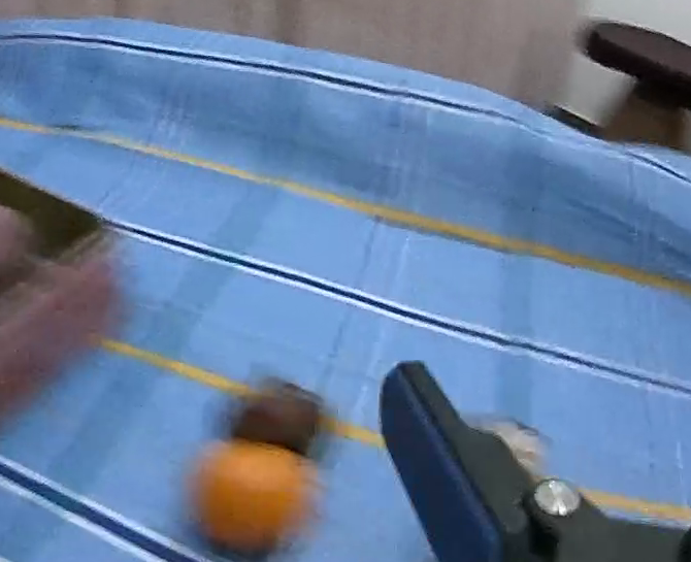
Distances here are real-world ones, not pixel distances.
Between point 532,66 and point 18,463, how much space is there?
2.399 m

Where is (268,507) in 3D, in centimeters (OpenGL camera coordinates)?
(-2.1, -7.0, -18.6)

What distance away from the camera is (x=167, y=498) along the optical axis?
0.206 meters

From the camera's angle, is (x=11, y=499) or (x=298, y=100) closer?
(x=11, y=499)

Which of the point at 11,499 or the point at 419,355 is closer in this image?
the point at 11,499

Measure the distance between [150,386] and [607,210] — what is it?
274mm

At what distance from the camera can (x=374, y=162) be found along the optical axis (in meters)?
0.382

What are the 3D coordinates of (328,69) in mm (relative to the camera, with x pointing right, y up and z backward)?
(-8, 139, -403)

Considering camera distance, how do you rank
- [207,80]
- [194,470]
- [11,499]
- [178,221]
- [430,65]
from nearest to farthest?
1. [11,499]
2. [194,470]
3. [178,221]
4. [207,80]
5. [430,65]

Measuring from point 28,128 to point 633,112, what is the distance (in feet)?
6.527

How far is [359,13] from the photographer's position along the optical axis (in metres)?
1.456

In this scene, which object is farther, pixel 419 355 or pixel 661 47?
pixel 661 47

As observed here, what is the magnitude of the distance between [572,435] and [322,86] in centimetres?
26.1

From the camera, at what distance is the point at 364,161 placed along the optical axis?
38.4cm

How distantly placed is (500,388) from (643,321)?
115mm

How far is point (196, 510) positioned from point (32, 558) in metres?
0.057

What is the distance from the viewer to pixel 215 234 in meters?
0.336

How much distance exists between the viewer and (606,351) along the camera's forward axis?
0.310 meters

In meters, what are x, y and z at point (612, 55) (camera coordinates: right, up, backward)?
(0.899, 0.675, -1.825)

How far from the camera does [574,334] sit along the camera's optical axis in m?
0.316

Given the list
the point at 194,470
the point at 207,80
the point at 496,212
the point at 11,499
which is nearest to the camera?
the point at 11,499

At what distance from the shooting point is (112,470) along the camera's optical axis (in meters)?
0.210

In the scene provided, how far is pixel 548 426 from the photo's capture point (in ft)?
0.864
